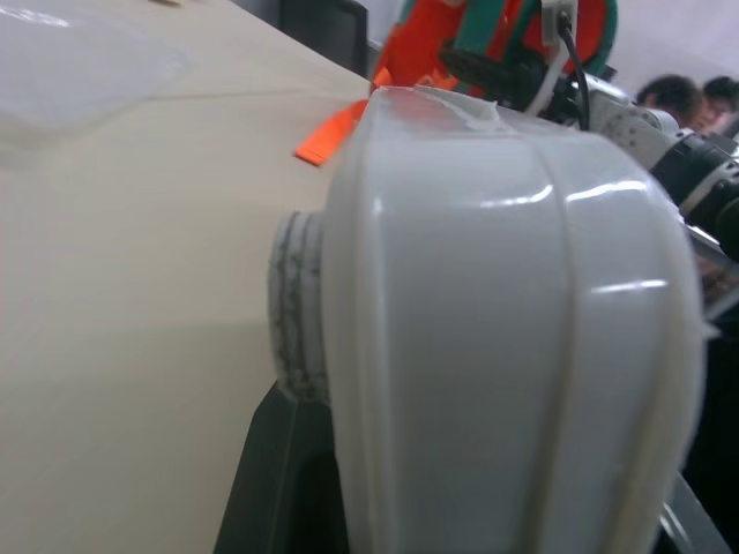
Input: Distance of the surface at (289, 439) from the lens? A rough figure will do.
Output: 63 millimeters.
Input: Tell me how far into the scene the surface at (627, 136) sits, measured from the camera. A rough figure will do.
Output: 333 millimeters.
Input: Tell which is farther away: the surface at (579, 522) or the surface at (515, 82).
Output: The surface at (515, 82).
